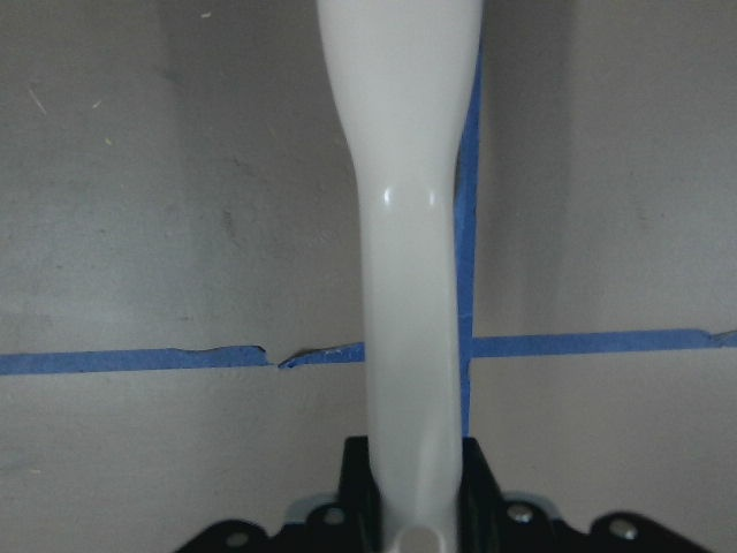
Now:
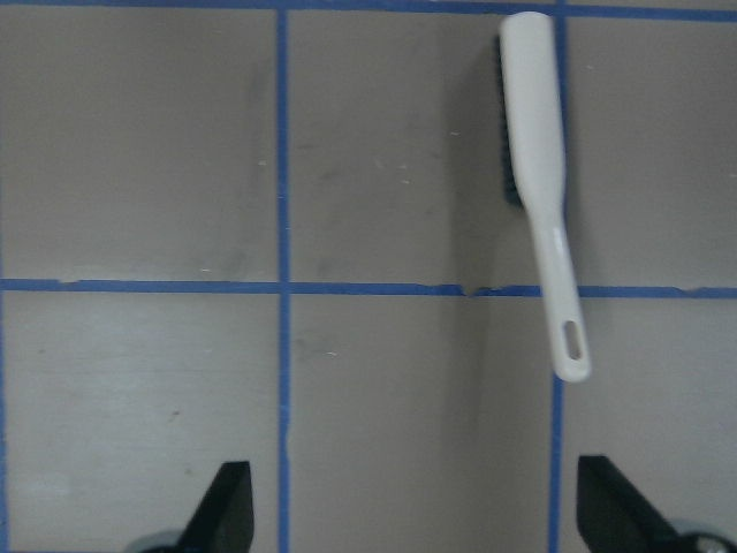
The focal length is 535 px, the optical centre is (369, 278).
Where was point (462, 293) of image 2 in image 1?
[263, 361]
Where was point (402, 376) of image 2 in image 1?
[175, 498]
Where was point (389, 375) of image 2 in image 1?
[151, 497]
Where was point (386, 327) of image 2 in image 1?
[128, 425]
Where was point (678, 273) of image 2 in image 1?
[707, 303]
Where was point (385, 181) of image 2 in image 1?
[58, 141]
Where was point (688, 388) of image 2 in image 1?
[694, 492]
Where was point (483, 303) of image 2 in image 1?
[309, 376]
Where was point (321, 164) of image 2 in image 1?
out of view
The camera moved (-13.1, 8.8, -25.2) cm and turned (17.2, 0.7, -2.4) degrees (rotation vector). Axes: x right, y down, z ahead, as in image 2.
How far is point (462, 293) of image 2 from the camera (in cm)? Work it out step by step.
Same point in image 1: (263, 361)
Lens distortion: small
Corrected for the turn = (263, 361) rotated by (-17.2, -0.7, 2.4) degrees = (238, 534)
Parallax in y = 534 - 293 = 241 px
Pixels from centre = 534 - 278 = 256 px
Depth = (focal length * move down - pixels from centre * move ahead) / parallax = (535 * 8.8 - 256 * (-25.2)) / 241 = (4708 - (-6451.2)) / 241 = 11159.2 / 241 = 46.3 cm
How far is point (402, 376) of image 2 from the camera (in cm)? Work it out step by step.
Same point in image 1: (175, 498)
Lens distortion: small
Corrected for the turn = (175, 498) rotated by (-17.2, -0.7, 2.4) degrees = (114, 711)
Parallax in y = 711 - 376 = 335 px
Pixels from centre = 711 - 278 = 433 px
Depth = (focal length * move down - pixels from centre * move ahead) / parallax = (535 * 8.8 - 433 * (-25.2)) / 335 = (4708 - (-10911.6)) / 335 = 15619.6 / 335 = 46.6 cm
